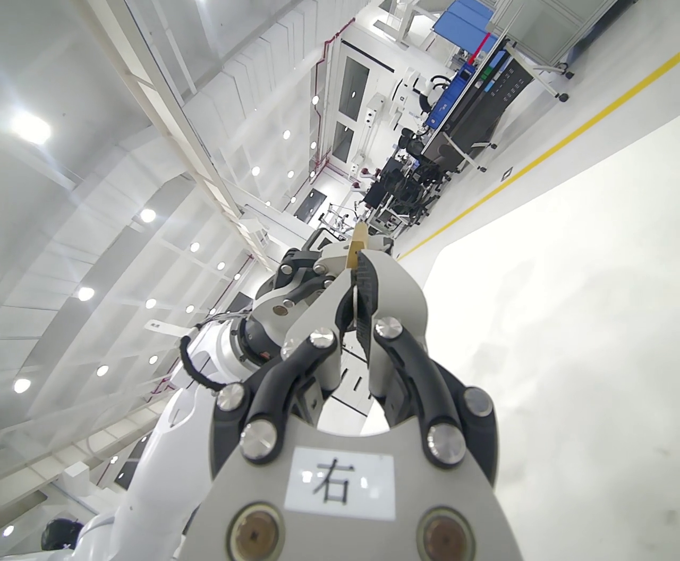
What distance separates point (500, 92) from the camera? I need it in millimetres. 2240 millimetres
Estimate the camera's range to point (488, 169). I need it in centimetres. 269.5 centimetres
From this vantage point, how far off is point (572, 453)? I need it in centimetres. 15.7 centimetres
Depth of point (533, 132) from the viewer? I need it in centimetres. 210.4 centimetres
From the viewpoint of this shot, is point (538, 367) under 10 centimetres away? No
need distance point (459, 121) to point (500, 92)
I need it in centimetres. 50.1 centimetres
